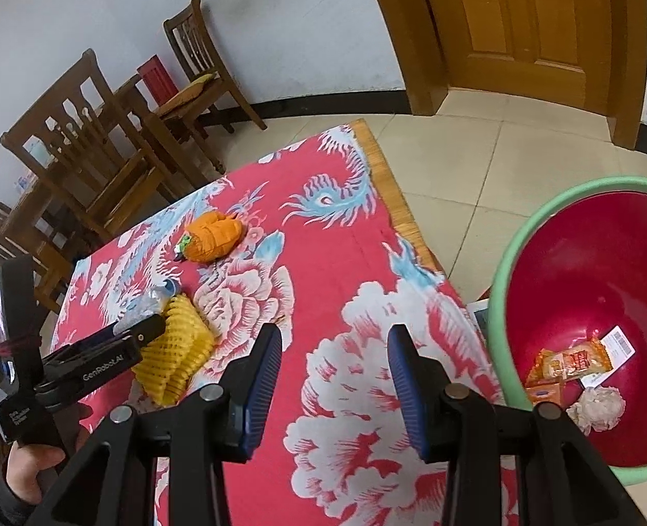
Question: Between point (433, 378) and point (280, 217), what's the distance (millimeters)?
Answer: ~238 millimeters

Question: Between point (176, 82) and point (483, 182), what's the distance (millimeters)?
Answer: ~2097 millimeters

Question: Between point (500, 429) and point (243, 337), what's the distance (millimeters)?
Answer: ~199 millimeters

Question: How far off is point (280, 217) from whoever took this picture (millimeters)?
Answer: I'd say 298 millimeters.

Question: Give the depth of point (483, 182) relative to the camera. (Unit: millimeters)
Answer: Looks like 924 millimeters.

